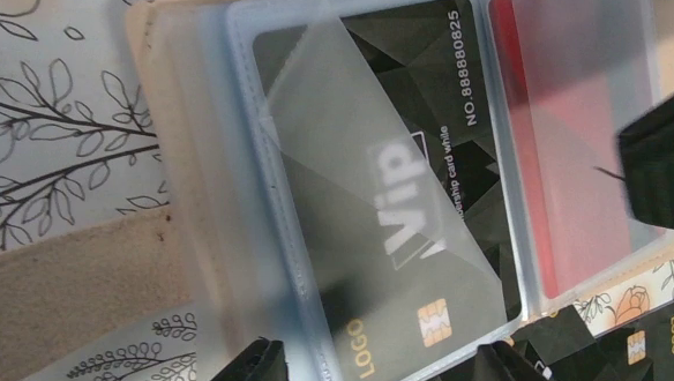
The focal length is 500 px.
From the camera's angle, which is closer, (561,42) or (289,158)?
(289,158)

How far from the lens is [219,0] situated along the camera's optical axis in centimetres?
10.4

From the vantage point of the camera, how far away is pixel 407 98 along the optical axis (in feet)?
0.37

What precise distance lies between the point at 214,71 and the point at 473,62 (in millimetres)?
60

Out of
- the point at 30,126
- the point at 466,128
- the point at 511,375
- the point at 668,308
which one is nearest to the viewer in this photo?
the point at 511,375

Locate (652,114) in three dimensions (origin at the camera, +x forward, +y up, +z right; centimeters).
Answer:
(9.1, 1.4, 6.0)

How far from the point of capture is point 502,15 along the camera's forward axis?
120 millimetres

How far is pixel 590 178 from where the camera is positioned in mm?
139

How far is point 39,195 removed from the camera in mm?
101

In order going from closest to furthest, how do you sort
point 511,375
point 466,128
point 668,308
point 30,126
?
point 511,375 < point 30,126 < point 466,128 < point 668,308

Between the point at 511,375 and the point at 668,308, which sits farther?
the point at 668,308

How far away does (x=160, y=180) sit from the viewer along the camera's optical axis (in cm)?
10.8

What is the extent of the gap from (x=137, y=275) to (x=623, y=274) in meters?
0.15

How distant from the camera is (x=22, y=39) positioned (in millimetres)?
97

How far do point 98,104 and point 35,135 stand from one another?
0.01m

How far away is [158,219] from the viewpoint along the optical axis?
10.9 centimetres

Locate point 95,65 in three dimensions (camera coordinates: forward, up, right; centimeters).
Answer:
(10.1, 2.5, -4.7)

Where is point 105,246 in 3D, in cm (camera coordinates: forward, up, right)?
(10.6, -1.1, -4.7)

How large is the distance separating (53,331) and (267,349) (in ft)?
0.16

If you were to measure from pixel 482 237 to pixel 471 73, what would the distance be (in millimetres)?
41

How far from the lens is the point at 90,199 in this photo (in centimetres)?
10.4

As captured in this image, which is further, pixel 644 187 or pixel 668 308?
pixel 668 308
